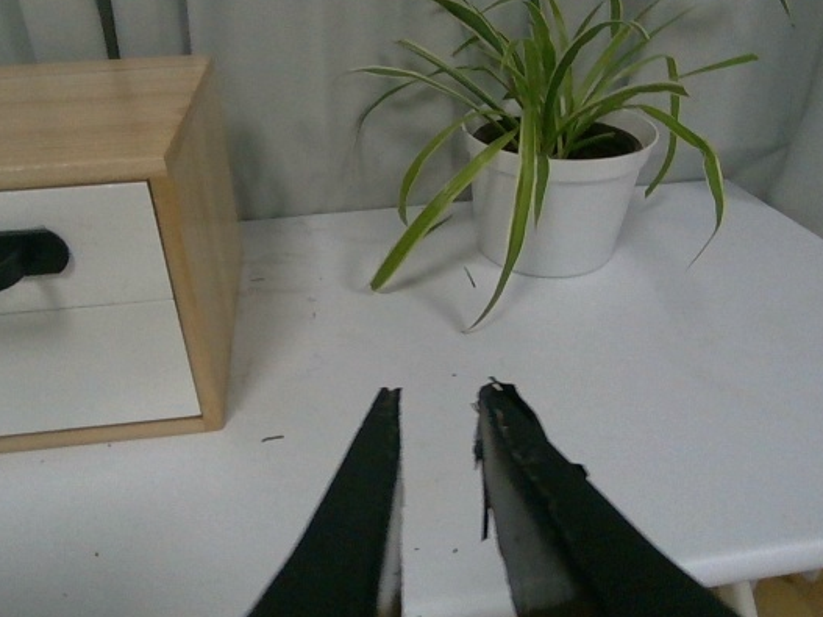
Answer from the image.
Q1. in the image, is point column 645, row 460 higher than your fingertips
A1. no

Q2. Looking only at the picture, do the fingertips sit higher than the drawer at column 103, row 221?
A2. no

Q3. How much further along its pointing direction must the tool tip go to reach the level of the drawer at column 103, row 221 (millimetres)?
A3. 239 mm

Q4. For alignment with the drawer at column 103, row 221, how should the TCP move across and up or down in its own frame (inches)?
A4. left by 6.1 in and down by 3.4 in

